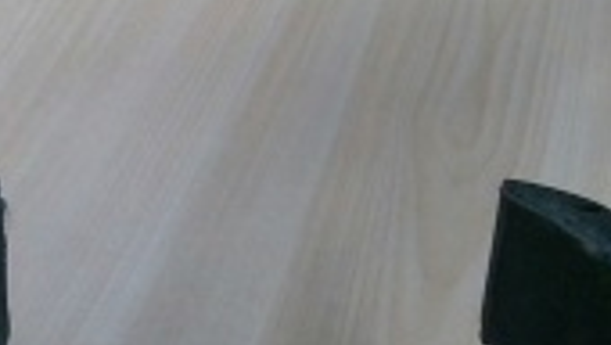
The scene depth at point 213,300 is 0.191m.
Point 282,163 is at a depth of 0.225m.
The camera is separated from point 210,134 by 0.229m.
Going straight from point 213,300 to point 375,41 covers 0.115m.
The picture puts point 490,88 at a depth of 0.256m.
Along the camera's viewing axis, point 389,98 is 0.248m out.
